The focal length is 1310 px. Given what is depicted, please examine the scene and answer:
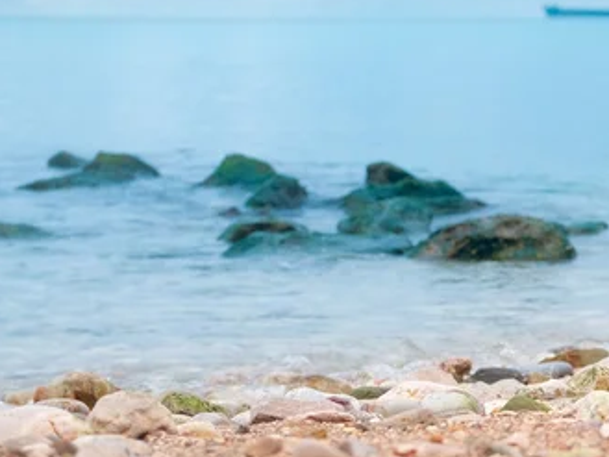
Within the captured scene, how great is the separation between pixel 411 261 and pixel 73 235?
4.30 metres

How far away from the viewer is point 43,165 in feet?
79.5

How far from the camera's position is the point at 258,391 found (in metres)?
8.14

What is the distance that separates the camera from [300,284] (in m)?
12.1

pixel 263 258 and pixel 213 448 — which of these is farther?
pixel 263 258

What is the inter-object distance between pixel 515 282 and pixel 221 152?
15.2 metres

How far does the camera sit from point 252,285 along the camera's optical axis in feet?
39.6

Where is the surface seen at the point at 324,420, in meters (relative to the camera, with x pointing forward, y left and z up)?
(5.73, -0.09, -0.84)

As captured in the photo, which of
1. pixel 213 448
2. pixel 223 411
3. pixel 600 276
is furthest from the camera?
pixel 600 276

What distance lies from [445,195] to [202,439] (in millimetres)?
12192

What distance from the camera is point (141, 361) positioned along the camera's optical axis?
30.7 ft

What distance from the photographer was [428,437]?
194 inches

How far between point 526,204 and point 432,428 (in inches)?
523

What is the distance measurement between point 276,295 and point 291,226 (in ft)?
8.92

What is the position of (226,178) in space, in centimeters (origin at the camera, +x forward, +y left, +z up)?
(1971, 116, 75)

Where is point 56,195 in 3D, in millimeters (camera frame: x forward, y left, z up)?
(19022, 3529, 477)

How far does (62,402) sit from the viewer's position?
665 centimetres

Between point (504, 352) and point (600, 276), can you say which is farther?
point (600, 276)

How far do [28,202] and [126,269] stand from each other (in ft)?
18.3

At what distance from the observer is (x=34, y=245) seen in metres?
14.6

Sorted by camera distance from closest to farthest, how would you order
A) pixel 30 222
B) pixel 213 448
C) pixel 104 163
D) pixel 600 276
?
1. pixel 213 448
2. pixel 600 276
3. pixel 30 222
4. pixel 104 163

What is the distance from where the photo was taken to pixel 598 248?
1384 centimetres

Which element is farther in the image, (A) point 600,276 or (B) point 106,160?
(B) point 106,160
